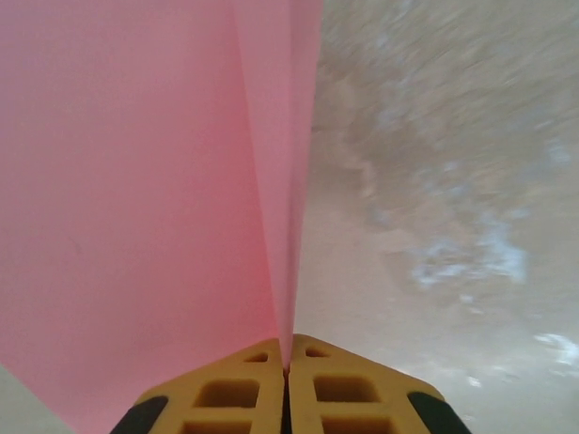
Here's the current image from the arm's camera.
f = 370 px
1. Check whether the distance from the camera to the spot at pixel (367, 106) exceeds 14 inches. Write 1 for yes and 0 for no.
0
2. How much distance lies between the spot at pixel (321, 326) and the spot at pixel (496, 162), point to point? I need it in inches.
Approximately 4.0 inches.
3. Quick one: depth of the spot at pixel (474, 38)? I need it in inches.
Estimated at 5.5 inches.
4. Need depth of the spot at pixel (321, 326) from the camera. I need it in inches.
That's 6.7 inches.
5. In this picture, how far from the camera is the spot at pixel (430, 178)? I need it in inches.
Maybe 5.9 inches.
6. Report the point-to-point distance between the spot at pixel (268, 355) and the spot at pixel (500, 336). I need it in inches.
Close to 4.7 inches.
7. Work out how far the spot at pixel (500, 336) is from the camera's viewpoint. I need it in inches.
Around 6.0 inches.
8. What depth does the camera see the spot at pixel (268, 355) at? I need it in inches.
The depth is 3.1 inches.
